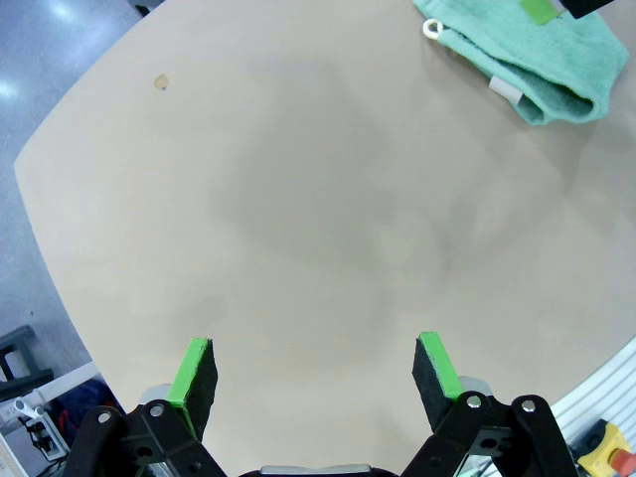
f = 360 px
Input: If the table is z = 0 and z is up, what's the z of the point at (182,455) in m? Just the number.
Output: 0.242
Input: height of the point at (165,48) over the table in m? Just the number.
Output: 0.000
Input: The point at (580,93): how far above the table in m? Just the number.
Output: 0.021
